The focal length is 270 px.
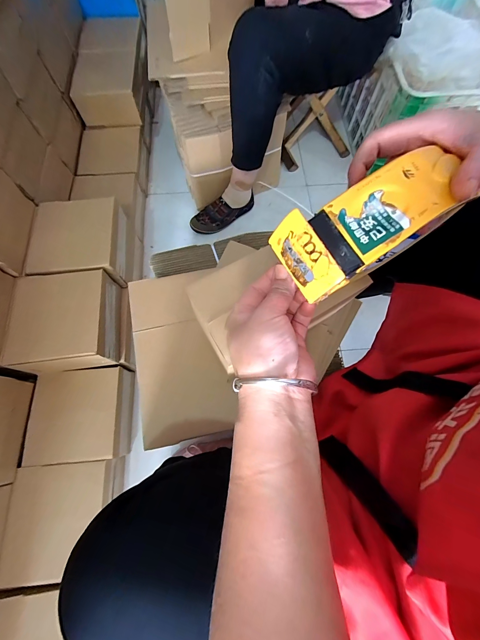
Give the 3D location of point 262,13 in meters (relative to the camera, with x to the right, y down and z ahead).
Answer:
(0.043, -0.594, 0.529)

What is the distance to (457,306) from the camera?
0.370m

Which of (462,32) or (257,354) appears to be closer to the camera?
(257,354)

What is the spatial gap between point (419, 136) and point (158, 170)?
982 millimetres

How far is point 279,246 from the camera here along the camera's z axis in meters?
0.216

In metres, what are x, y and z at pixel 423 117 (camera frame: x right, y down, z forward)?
(0.149, -0.165, 0.222)

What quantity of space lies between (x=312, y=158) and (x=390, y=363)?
35.41 inches

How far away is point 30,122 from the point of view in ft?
2.237

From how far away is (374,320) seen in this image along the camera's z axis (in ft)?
2.493

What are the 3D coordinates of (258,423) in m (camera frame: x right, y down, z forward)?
(0.013, 0.072, 0.190)

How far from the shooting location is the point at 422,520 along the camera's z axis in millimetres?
191

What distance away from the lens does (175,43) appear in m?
0.652

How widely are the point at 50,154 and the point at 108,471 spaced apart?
2.718 feet

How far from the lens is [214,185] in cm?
83.5

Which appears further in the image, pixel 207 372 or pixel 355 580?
pixel 207 372

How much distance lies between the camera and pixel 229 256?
55.0 centimetres

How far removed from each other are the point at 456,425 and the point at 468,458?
4.2 cm

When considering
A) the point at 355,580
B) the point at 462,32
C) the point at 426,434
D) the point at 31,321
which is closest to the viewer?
the point at 355,580

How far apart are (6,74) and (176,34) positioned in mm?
387

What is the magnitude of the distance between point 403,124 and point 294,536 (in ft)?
1.032

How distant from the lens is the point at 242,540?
0.550ft

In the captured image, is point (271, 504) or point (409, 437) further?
point (409, 437)

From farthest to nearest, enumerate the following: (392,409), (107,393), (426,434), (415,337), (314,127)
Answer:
(314,127) → (107,393) → (415,337) → (392,409) → (426,434)
